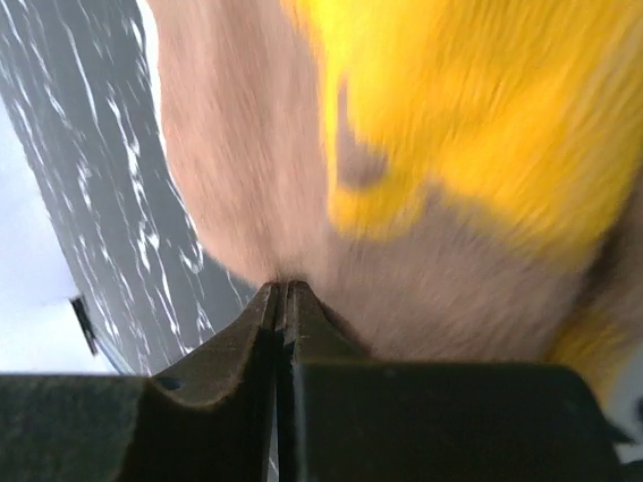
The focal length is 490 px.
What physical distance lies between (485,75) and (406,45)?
0.016m

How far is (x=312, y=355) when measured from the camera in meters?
0.087

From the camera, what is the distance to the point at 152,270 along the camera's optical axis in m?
0.293

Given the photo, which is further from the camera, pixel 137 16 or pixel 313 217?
pixel 137 16

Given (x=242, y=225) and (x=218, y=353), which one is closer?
(x=218, y=353)

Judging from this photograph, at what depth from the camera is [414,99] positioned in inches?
3.53

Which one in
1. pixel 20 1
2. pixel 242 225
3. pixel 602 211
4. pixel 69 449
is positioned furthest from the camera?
pixel 20 1

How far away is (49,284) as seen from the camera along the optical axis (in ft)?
2.088

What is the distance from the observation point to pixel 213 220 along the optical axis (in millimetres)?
166

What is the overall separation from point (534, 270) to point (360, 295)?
0.155 ft

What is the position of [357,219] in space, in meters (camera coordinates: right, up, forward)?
(0.008, 0.005, 0.113)

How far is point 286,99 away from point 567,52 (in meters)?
0.073

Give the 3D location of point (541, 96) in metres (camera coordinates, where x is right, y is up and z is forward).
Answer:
(0.033, 0.021, 0.074)

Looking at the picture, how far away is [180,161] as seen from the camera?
169 millimetres

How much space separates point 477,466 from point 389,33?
0.077m

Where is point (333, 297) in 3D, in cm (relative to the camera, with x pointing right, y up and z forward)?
(0.3, -1.5, 13.0)

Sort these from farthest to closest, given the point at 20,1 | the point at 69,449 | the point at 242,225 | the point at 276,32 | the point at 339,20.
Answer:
the point at 20,1 → the point at 242,225 → the point at 276,32 → the point at 339,20 → the point at 69,449

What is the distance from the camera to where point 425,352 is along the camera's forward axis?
4.35 inches

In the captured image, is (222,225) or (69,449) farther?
(222,225)

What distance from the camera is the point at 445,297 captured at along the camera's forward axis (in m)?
0.101

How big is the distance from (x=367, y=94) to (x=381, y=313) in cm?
5.1

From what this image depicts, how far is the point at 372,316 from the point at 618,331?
2.09 inches

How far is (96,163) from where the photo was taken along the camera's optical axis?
0.302 m
